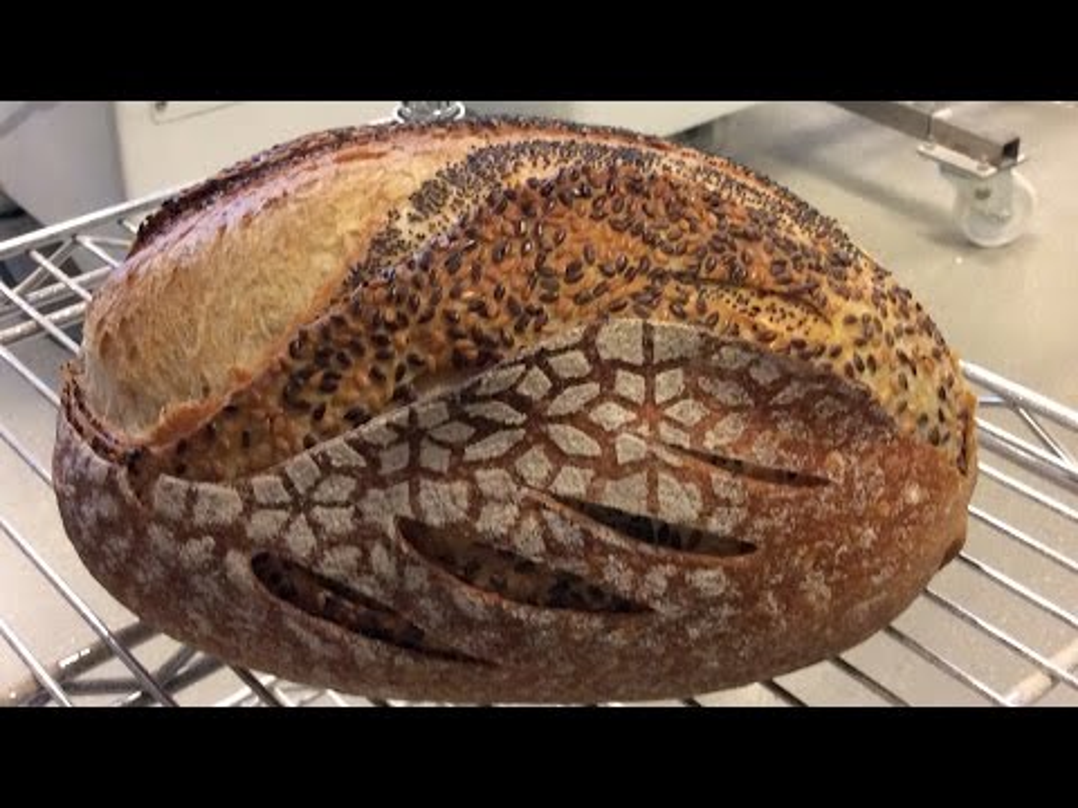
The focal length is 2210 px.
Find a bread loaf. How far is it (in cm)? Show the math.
Pixel: (513, 423)
Endpoints: (68, 402), (971, 443)
Size in pixels = √((971 − 68)² + (443 − 402)²) = 904 px
Real size ≈ 27.0 cm
Distance from the camera = focal length × real size ÷ size in pixels = 2210 × 27.0 ÷ 904 = 66.0 cm
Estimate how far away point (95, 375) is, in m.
0.712
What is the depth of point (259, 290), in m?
0.678
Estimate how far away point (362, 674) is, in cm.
67.9
